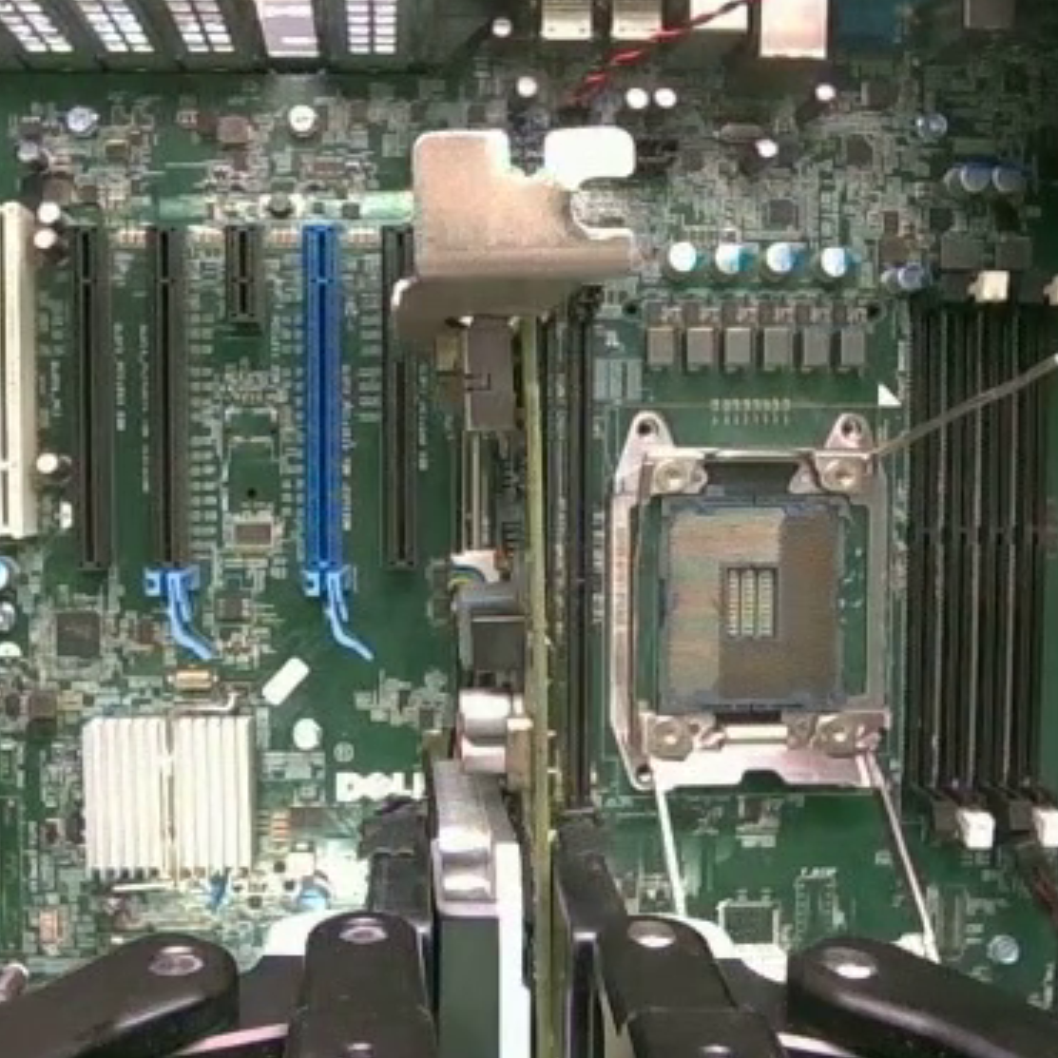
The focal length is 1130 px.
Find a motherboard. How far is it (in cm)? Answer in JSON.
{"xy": [240, 514], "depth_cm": 30.2}
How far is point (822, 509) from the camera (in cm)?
30.4
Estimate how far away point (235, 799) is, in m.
0.295
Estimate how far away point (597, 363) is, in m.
0.302
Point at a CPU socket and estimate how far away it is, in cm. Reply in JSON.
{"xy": [748, 571], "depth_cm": 30.5}
